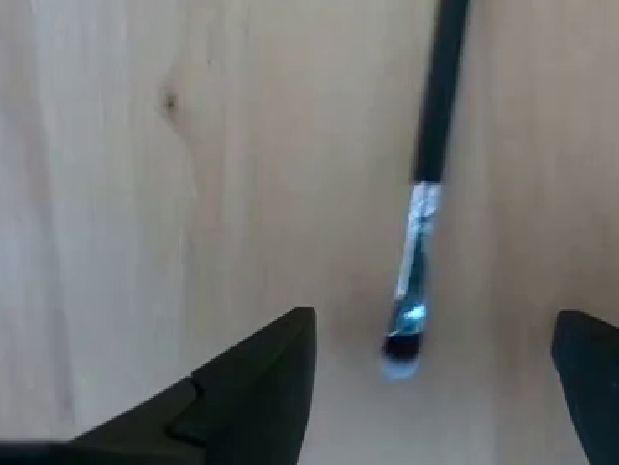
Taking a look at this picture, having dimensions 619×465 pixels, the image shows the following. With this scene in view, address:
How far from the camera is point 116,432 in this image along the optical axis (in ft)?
0.211

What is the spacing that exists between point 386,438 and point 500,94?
0.243 ft

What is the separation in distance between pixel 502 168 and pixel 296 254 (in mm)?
45

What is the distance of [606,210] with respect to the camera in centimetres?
9.8

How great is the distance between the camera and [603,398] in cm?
8.1

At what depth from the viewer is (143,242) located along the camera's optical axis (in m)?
0.122

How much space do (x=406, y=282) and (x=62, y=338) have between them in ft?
0.254

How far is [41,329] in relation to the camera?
0.130m

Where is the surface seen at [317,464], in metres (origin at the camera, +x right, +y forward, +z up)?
(0.002, 0.117, -0.050)

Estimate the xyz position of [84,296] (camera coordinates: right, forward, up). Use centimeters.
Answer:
(-4.8, 12.7, -1.4)

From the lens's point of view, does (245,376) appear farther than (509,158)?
No

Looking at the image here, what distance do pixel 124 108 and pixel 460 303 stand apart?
0.262ft

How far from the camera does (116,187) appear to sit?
0.401ft

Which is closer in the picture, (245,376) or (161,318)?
(245,376)

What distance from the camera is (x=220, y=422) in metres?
0.065

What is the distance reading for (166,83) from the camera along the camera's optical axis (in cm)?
11.7

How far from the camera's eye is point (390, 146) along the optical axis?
10.7 centimetres

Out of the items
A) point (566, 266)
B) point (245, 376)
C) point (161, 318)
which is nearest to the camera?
point (245, 376)

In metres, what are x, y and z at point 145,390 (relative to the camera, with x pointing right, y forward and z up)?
(-0.035, 0.125, -0.035)

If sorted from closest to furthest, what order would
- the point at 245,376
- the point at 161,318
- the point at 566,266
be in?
the point at 245,376
the point at 566,266
the point at 161,318

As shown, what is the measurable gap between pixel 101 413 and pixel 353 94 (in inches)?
3.51

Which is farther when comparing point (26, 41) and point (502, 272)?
point (26, 41)
